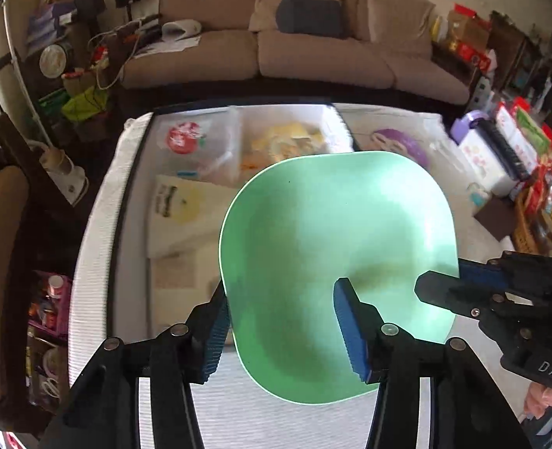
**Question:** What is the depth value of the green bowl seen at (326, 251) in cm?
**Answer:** About 13.1cm.

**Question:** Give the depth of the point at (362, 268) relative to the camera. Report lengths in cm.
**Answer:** About 13.0cm.

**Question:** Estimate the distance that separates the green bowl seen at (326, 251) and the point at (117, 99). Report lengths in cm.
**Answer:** About 122.1cm.

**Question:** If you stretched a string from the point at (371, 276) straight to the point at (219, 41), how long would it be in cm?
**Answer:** About 116.1cm.

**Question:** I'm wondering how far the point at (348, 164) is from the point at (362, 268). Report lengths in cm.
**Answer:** About 6.0cm.

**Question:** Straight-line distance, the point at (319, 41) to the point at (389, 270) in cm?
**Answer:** About 118.9cm.

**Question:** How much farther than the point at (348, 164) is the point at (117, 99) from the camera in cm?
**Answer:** About 71.7cm.

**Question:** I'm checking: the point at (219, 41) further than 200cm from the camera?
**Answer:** No.

